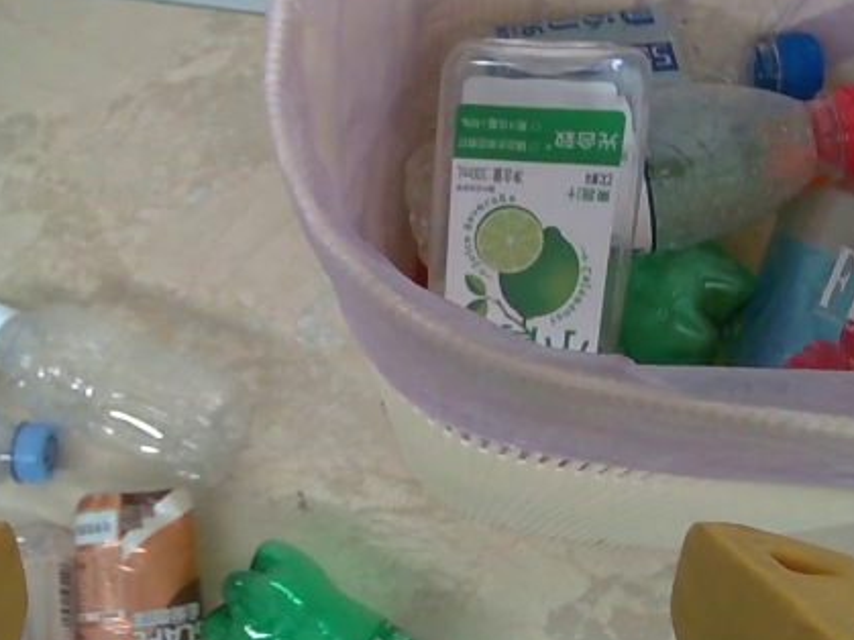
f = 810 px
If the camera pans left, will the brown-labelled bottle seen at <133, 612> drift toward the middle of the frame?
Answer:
yes
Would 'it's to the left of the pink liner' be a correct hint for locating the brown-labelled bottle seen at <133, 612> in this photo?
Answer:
yes
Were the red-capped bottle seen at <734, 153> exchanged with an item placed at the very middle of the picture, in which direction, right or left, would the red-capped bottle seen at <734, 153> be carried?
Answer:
left
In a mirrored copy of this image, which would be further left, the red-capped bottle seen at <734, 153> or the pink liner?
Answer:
the red-capped bottle
